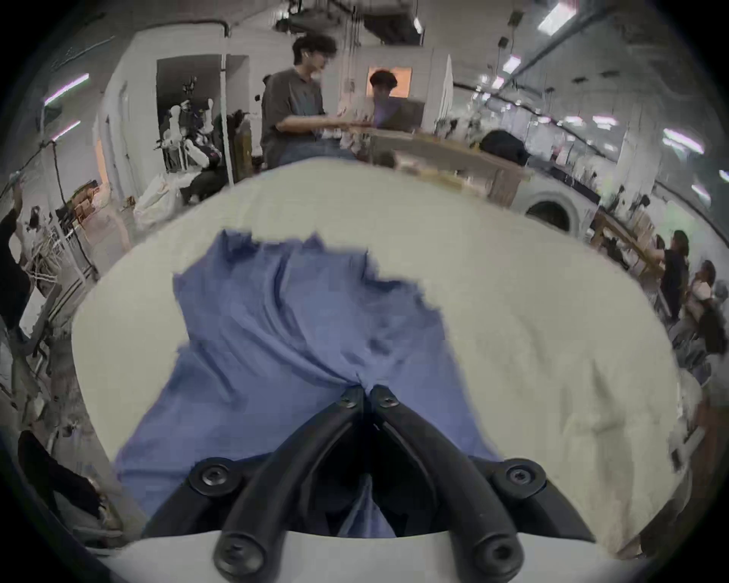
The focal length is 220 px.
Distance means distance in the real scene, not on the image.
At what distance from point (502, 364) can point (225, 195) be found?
72.4 cm

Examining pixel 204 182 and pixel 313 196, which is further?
pixel 204 182

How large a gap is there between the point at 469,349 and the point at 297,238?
31.3 cm

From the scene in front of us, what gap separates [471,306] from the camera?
28.5 centimetres

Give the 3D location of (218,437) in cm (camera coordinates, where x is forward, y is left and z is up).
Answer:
(12.1, 11.7, -11.6)

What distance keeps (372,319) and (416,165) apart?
1.737 m

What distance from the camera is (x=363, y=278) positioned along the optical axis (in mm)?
287

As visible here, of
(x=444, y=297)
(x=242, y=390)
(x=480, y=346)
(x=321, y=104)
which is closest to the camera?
(x=242, y=390)

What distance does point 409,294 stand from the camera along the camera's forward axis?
28.0 cm

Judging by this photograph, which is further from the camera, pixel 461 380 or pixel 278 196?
pixel 278 196

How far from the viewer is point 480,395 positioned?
0.577 ft

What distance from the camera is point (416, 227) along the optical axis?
0.435 metres

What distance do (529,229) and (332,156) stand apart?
0.964 meters

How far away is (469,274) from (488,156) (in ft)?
2.978

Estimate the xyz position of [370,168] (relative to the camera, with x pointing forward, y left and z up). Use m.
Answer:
(0.844, -0.024, 0.540)

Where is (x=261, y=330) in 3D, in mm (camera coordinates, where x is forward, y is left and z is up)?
(198, 103, -38)

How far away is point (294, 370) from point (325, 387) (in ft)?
0.104

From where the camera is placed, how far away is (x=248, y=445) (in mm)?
123

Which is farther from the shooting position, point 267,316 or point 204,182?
point 204,182

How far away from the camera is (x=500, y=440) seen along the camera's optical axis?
143 mm

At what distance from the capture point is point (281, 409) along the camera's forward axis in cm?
14.9

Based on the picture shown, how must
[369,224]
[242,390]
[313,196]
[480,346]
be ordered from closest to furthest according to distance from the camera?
[242,390], [480,346], [369,224], [313,196]

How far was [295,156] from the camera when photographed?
0.975 meters
